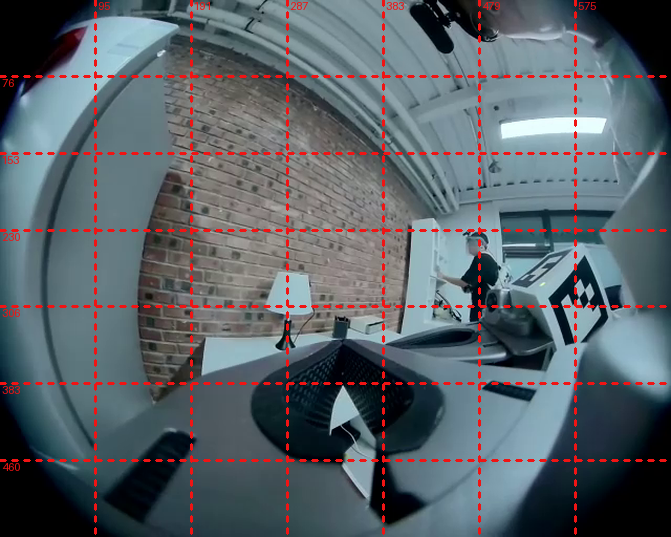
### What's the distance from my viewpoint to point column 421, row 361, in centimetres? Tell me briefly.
Looks like 7 centimeters.

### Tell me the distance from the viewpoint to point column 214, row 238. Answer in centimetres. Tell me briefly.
Maybe 61 centimeters.

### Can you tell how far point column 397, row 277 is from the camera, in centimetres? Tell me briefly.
Roughly 168 centimeters.

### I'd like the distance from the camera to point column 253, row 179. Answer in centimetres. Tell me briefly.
Approximately 71 centimeters.

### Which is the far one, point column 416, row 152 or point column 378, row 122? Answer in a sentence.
Point column 416, row 152 is the more distant one.

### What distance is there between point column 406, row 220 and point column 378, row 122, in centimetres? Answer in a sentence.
The distance is about 113 centimeters.

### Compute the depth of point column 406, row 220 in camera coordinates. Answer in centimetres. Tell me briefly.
Approximately 183 centimeters.

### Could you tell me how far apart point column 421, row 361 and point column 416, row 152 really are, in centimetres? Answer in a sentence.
It comes to 199 centimeters.

